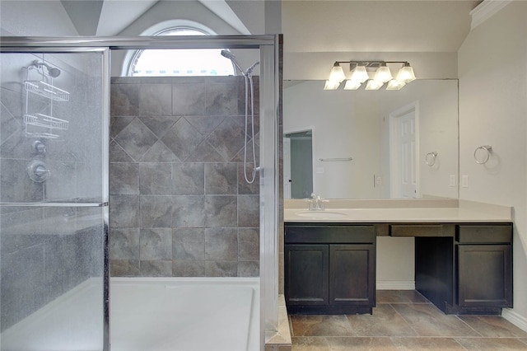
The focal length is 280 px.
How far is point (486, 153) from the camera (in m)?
2.38
